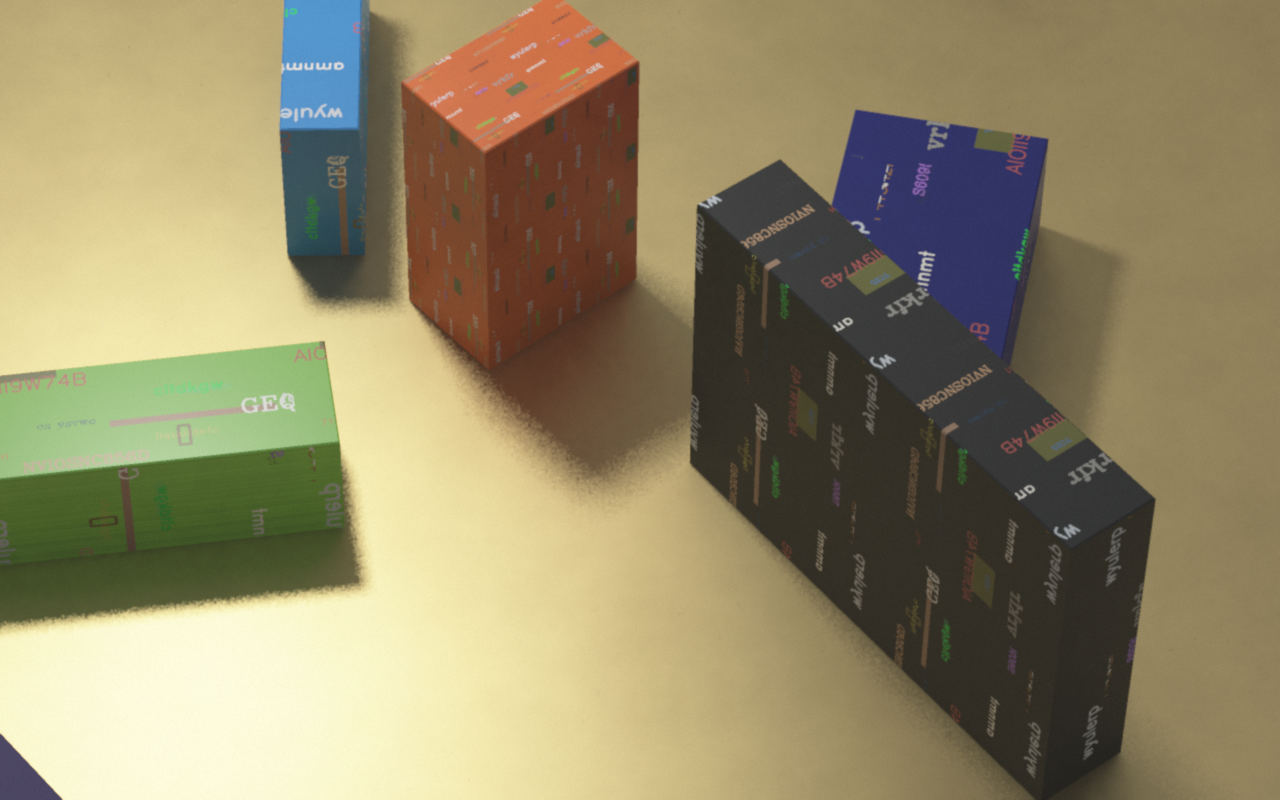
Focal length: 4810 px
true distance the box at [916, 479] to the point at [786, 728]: 0.5 ft
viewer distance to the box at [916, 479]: 7.2 ft
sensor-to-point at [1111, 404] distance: 8.0 ft
